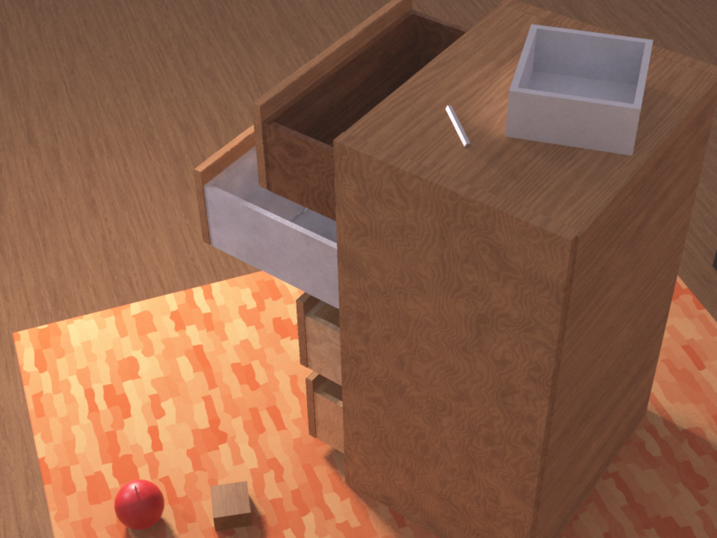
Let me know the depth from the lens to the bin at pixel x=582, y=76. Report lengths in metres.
about 1.33 metres
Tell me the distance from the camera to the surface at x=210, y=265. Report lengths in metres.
about 3.24 metres
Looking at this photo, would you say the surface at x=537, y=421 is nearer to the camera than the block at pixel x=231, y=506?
yep
